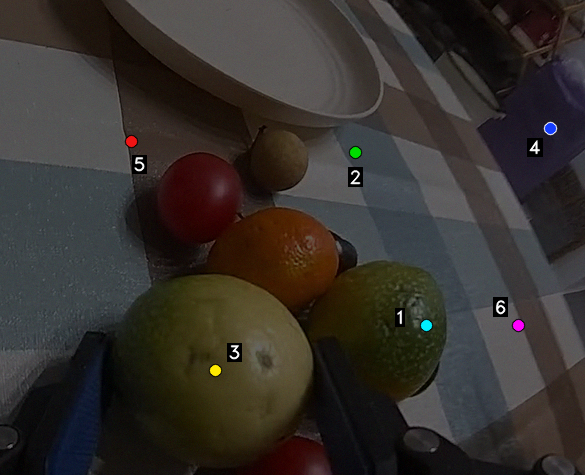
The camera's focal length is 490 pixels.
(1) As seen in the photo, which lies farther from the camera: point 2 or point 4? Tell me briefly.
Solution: Point 4.
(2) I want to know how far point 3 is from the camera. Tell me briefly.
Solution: Approximately 9.8 centimeters.
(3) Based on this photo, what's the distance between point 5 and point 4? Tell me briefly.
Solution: Straight line: 142.1 centimeters.
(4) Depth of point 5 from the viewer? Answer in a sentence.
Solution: It's 17.6 centimeters away.
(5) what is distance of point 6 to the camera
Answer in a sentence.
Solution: The depth is 30.6 centimeters.
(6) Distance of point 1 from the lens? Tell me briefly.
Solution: Somewhere near 14.5 centimeters.
